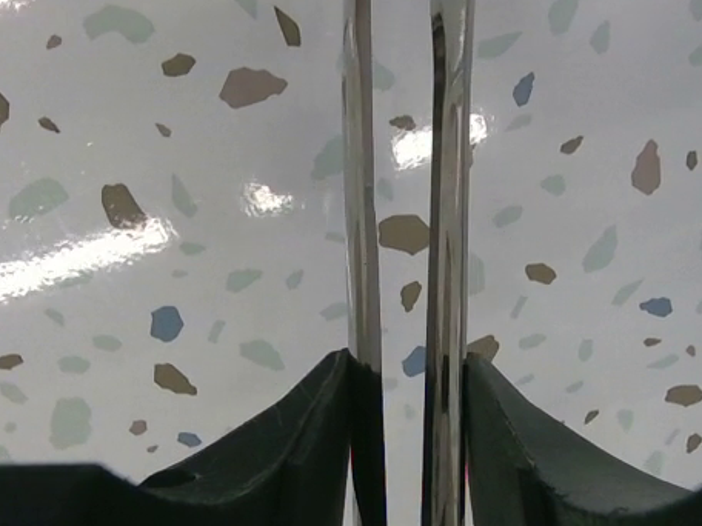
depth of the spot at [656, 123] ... 0.21 m
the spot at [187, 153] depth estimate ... 0.21 m
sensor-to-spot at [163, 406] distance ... 0.25 m
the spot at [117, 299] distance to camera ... 0.23 m
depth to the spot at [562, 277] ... 0.24 m
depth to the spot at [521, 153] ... 0.21 m
